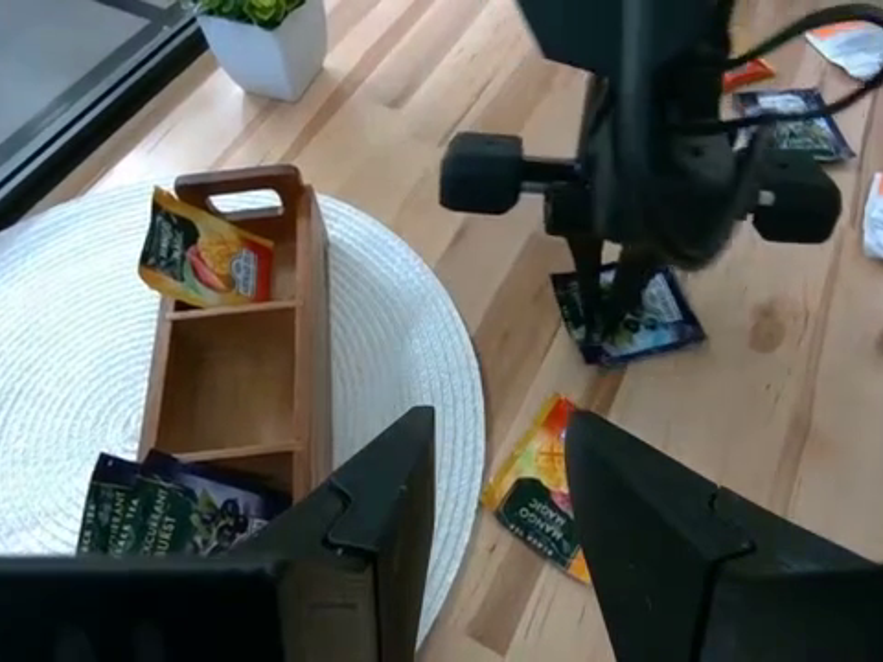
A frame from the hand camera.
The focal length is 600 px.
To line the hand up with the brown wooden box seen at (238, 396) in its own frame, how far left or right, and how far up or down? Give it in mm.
left 131, then down 87
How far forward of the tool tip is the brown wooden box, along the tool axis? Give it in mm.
199
